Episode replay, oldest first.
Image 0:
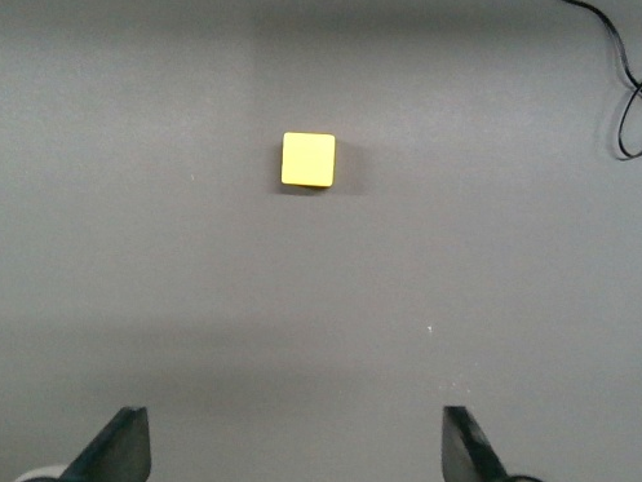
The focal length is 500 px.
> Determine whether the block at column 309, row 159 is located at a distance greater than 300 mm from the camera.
Yes
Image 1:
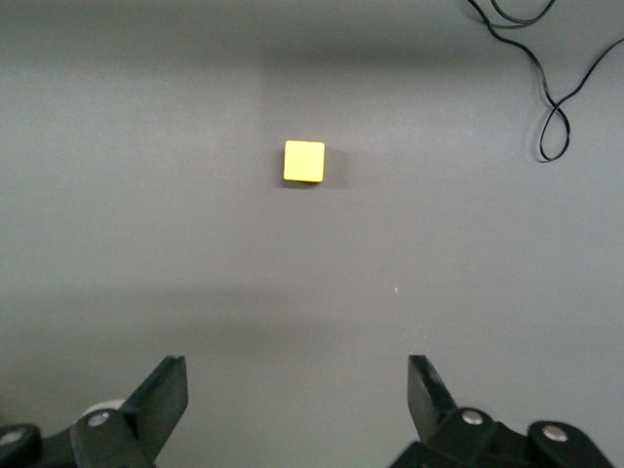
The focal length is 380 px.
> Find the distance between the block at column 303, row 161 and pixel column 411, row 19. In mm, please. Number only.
244
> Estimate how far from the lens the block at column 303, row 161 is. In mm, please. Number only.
487
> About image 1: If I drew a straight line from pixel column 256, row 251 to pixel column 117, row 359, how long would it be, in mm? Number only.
288
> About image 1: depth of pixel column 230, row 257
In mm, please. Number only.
562
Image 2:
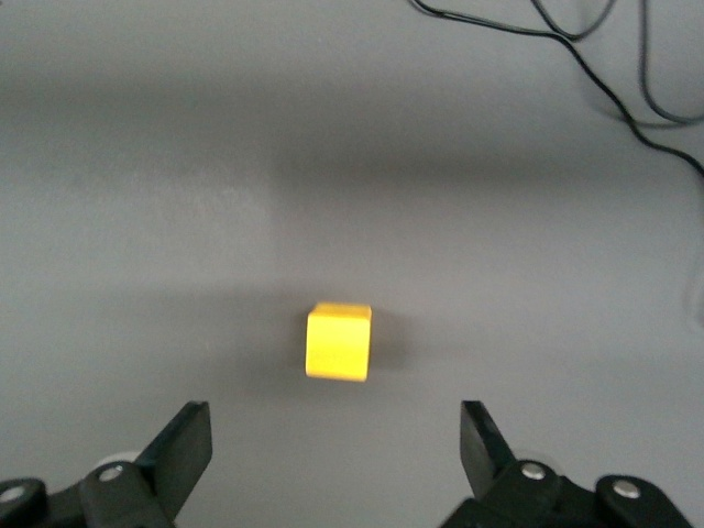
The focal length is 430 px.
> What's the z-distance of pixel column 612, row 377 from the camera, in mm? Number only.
383
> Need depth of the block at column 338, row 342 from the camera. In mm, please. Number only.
341
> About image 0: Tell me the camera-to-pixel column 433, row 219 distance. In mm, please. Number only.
545
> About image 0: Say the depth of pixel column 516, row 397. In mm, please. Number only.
564
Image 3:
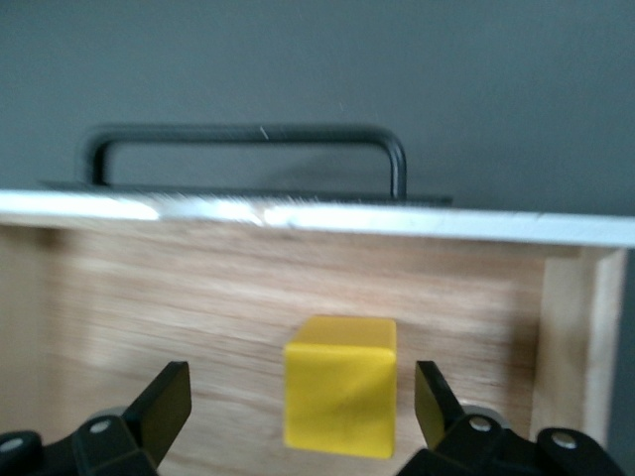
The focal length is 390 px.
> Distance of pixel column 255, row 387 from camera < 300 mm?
Yes
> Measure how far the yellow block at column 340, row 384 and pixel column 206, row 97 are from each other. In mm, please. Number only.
267
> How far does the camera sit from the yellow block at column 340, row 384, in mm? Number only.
156
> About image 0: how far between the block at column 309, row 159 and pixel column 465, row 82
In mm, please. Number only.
189
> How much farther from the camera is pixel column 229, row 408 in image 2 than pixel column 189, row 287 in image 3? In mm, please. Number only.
185
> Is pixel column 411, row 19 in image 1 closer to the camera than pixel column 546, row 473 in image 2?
No
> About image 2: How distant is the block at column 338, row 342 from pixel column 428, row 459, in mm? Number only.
161
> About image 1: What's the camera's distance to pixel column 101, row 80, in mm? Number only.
533
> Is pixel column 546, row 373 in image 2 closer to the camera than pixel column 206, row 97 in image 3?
No
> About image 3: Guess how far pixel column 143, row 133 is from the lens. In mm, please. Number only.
189
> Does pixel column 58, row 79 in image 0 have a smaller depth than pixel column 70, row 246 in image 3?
No
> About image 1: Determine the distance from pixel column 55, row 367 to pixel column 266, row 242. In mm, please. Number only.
403
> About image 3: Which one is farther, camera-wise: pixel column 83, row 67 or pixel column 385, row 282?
pixel column 83, row 67
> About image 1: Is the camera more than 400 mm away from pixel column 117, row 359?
Yes
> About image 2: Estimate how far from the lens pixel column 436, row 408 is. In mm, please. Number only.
398
